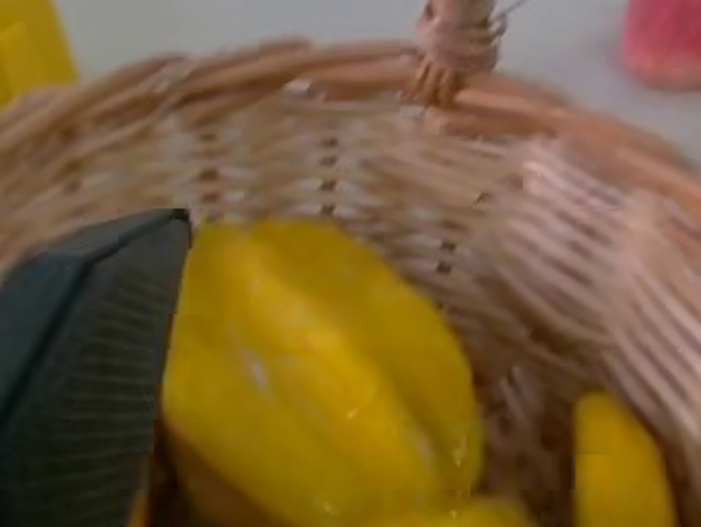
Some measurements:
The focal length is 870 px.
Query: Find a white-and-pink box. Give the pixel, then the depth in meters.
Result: I don't see a white-and-pink box.
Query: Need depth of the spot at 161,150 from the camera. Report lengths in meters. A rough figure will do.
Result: 0.21 m.
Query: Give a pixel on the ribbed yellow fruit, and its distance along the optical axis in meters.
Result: 326,383, 0.19 m
